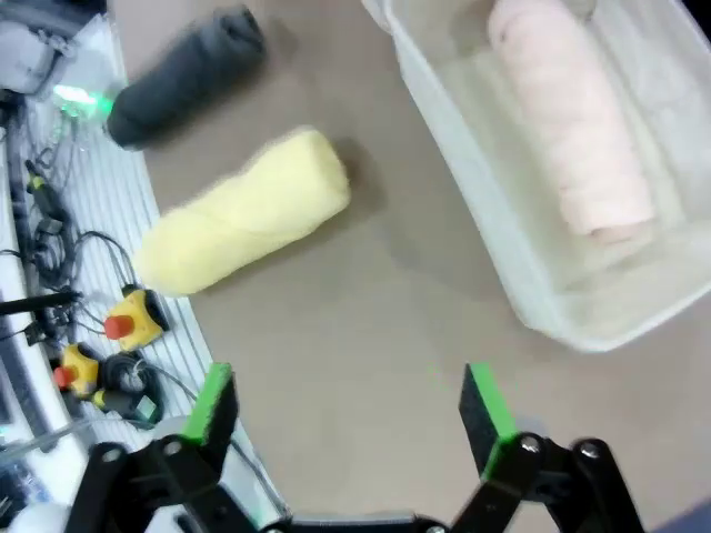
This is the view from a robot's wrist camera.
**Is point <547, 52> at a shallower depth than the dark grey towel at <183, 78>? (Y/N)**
Y

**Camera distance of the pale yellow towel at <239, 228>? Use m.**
0.33m

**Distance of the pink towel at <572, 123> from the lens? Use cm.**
25cm

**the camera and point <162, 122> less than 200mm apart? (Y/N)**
N

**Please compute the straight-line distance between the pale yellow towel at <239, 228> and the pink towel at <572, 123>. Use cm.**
28cm

